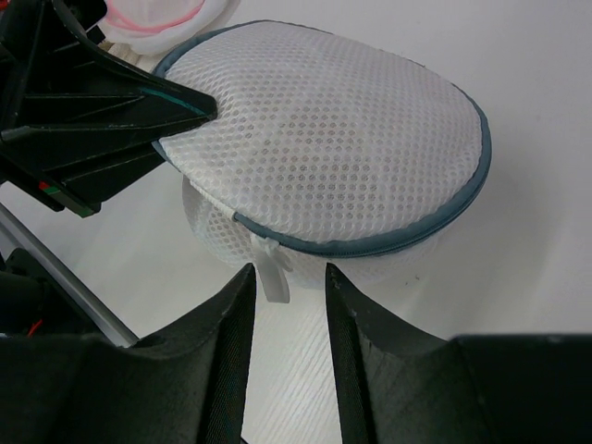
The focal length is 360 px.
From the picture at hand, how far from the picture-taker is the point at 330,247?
0.463ft

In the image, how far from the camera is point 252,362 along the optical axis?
0.286m

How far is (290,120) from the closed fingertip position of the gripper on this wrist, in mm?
64

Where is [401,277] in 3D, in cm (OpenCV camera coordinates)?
(7.8, 4.0, 26.2)

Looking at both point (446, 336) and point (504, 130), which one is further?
point (504, 130)

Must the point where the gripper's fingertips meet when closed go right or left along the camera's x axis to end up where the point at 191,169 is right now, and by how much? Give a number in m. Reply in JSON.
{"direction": "left", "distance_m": 0.040}

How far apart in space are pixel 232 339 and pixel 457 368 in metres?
0.063

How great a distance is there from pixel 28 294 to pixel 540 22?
0.548 m

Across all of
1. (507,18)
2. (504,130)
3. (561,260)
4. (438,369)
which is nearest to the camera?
(438,369)

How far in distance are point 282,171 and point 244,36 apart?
9.4cm

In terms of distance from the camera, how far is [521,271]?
23.2 centimetres

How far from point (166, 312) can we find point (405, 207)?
10.61 inches

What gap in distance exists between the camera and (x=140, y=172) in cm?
17.1

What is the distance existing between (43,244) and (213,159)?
427 mm

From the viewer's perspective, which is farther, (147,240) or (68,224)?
(68,224)

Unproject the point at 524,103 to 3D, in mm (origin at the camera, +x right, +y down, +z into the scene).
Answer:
(174, -91, 271)

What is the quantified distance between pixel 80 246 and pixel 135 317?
5.45 inches

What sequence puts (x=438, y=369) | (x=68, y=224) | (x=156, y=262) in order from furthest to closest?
(x=68, y=224) → (x=156, y=262) → (x=438, y=369)

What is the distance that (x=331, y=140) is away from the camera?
15.3 cm

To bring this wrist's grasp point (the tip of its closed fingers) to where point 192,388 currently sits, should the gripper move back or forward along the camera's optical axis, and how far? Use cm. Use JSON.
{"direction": "back", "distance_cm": 9.3}

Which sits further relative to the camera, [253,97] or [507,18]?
[507,18]

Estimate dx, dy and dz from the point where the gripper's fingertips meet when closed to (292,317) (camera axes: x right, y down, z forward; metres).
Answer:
(0.001, 0.054, 0.136)

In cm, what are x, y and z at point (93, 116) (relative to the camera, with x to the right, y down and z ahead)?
(-8.8, -4.7, 15.7)

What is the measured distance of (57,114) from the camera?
0.511 feet

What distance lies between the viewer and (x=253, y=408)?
0.893ft

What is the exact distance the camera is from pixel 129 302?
0.362 meters

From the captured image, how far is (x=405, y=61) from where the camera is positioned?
207 millimetres
